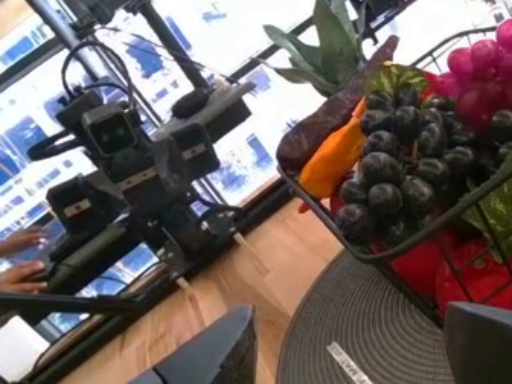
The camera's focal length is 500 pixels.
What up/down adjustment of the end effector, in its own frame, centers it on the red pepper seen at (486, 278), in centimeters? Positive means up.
-6.3

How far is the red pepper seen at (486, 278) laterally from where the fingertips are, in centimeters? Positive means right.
+9.0

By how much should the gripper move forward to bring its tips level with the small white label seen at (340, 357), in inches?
9.5

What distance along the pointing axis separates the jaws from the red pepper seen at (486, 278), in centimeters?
15.9

